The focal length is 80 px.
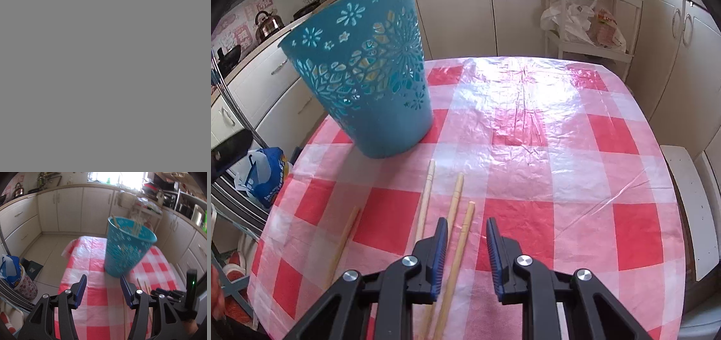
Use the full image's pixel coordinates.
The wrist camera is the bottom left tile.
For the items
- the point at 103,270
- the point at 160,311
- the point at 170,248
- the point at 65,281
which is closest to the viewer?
the point at 160,311

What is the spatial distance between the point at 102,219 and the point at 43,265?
0.930 metres

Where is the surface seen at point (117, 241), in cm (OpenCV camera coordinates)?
(3.1, -3.1, 16.8)

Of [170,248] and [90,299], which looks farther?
[170,248]

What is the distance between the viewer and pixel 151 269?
29.8 cm

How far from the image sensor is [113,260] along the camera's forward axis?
208 mm

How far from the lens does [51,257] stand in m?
0.791

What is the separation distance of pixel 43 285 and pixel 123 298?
0.715m

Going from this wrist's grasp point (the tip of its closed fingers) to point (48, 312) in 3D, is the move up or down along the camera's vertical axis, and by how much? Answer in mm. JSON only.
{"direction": "down", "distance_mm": 16}

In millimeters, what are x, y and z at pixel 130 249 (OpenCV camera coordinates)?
(58, -15, 161)

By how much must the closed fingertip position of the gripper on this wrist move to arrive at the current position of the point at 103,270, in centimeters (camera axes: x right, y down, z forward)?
(0.1, 1.4, 13.4)

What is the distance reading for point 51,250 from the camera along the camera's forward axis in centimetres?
86.9

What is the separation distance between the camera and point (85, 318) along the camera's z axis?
14.5 centimetres

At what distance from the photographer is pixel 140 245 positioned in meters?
0.147

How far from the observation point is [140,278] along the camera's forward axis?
0.859 feet

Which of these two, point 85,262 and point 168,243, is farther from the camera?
point 168,243

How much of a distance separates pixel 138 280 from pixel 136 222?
199mm

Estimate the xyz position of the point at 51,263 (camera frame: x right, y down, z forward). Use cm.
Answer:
(-56.5, 8.0, 73.2)

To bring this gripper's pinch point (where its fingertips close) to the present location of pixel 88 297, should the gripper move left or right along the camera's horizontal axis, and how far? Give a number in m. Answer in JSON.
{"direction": "left", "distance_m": 0.037}

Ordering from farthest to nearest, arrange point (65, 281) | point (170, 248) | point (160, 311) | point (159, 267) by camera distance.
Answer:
point (170, 248), point (159, 267), point (65, 281), point (160, 311)

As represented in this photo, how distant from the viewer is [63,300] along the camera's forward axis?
60 mm

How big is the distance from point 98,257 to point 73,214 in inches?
36.31

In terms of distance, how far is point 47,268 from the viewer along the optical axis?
26.65 inches

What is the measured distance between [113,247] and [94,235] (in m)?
1.037

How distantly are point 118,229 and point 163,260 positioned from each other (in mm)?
385

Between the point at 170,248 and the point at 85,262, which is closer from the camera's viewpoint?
the point at 85,262

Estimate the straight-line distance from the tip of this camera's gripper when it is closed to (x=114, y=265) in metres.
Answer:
0.094
